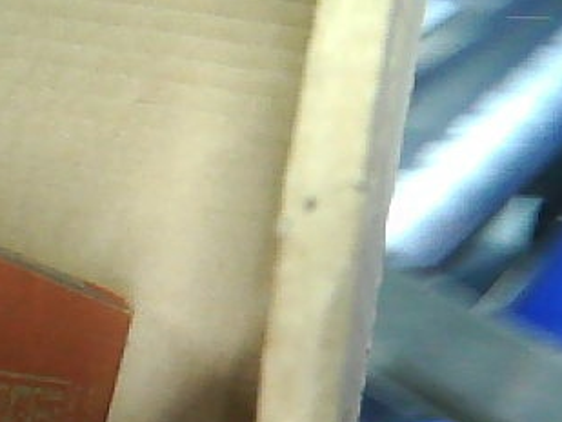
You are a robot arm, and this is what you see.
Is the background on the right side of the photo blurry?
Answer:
Yes, it is blurry.
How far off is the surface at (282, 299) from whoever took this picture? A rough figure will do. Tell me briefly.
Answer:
About 8 centimeters.
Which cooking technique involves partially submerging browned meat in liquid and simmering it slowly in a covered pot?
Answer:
Braising
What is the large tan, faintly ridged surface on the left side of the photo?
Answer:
Cardboard
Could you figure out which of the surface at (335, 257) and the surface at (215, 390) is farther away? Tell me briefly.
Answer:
the surface at (215, 390)
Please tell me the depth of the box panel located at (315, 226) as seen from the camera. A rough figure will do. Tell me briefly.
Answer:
Depth: 8 centimeters.
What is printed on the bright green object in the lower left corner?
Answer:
The object in the lower left corner is reddish-orange rather than green, and its faint markings are not legible.
